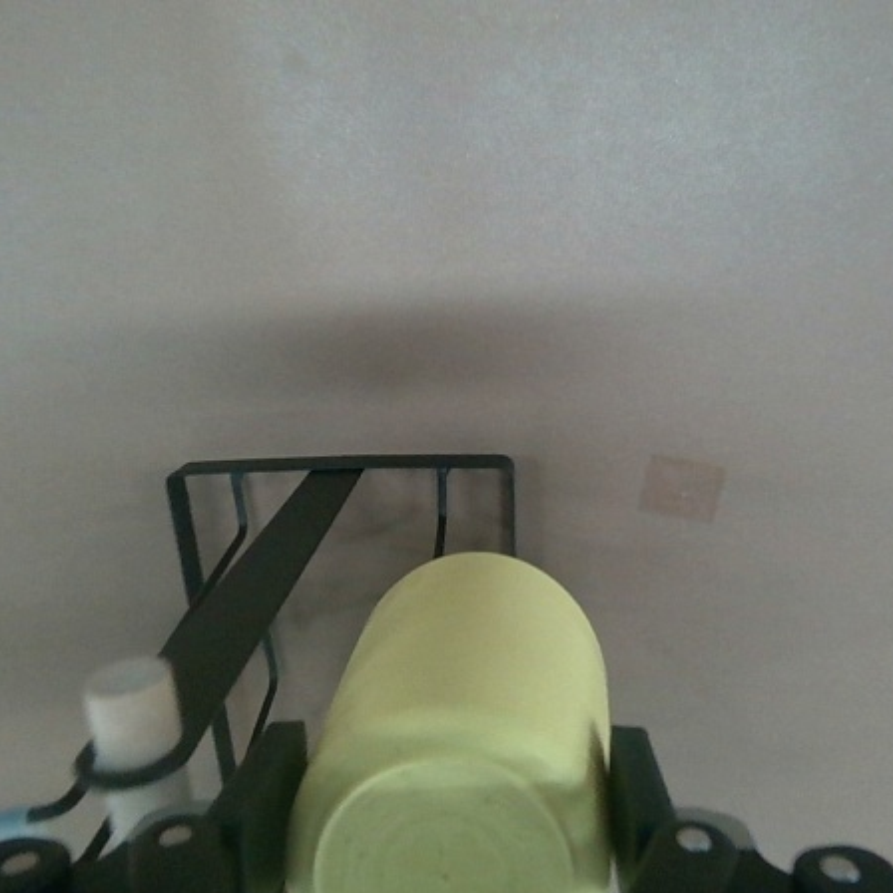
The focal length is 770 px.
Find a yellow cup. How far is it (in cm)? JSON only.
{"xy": [457, 758], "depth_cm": 12.7}
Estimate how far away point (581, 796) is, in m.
0.13
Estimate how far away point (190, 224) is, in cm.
27.0
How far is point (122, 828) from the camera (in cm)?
13.3
